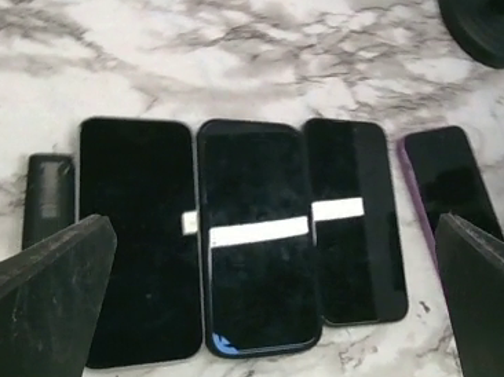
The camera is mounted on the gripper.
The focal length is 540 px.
### What width must the gripper clear to close on the phone at [256, 237]? Use a full sentence.
The phone at [256, 237] is roughly 0.074 m across.

### Range to the phone at [256, 237]? Use a full sentence.
The phone at [256, 237] sits 0.344 m from the camera.

### Whats the length of the phone at [256, 237]
Use a full sentence.
The physical length of the phone at [256, 237] comes to roughly 0.148 m.

